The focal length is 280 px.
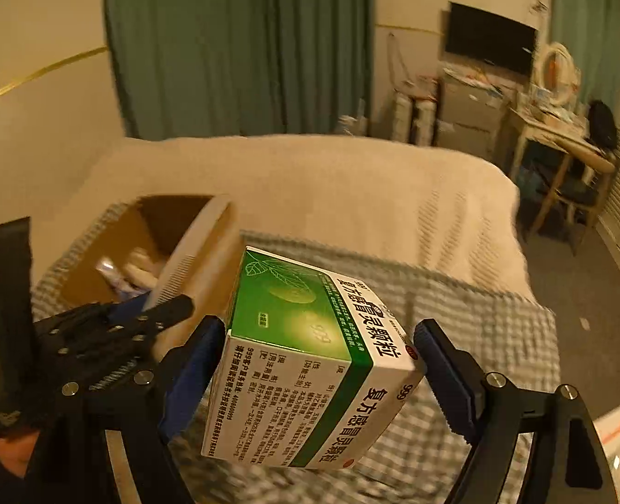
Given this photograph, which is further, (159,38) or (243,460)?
(159,38)

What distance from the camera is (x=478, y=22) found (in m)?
1.270

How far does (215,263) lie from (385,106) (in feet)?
7.131

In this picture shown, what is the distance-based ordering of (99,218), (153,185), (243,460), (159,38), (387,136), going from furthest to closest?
(387,136)
(159,38)
(153,185)
(99,218)
(243,460)

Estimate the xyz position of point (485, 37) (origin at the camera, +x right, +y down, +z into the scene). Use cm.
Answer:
(127.0, -156.2, 132.7)

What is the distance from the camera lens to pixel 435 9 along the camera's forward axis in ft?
4.501

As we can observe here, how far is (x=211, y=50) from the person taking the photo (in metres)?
1.401

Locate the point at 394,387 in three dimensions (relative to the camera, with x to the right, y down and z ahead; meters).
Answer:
(0.030, 0.049, 0.091)

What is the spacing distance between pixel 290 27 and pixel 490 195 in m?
2.224

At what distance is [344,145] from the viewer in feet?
2.319

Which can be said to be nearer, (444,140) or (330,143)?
(330,143)

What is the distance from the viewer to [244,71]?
1.826 m

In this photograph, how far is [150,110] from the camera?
1137 mm

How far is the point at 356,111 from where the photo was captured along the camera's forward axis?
2.195 metres

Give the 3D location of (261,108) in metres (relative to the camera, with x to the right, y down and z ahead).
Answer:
(-0.430, -1.225, 2.207)

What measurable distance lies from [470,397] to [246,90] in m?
2.333

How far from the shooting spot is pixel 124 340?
13.5 cm

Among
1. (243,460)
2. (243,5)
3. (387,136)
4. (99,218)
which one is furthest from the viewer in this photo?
(387,136)

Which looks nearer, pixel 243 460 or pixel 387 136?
pixel 243 460

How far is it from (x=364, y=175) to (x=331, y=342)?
1.901 feet

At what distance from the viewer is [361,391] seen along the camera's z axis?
8.9 cm

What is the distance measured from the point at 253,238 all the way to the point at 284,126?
7.397 ft

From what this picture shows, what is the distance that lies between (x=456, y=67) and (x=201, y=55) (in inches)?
70.93
